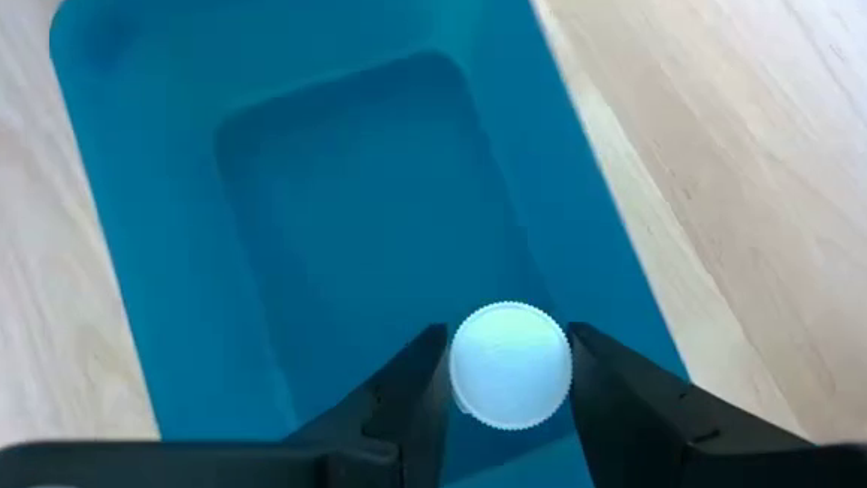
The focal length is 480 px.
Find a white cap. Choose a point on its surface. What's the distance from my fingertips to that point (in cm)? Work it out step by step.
Where the fingertips would meet: at (505, 340), depth ≈ 10.9 cm
White cap: at (510, 355), depth ≈ 9.9 cm
Forward = object depth - fingertip depth = 9.9 - 10.9 = -1.0 cm
Right of the fingertips ≈ 0.0 cm
Down from the fingertips ≈ 0.1 cm
Straight-line distance = sqrt(forward^2 + right^2 + down^2) = sqrt((-1.0)^2 + 0.0^2 + 0.1^2) = 1.0 cm
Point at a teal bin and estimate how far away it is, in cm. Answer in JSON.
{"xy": [347, 186], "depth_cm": 19.1}
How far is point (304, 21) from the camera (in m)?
0.162
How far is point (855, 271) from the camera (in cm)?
19.4
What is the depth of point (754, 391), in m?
0.185
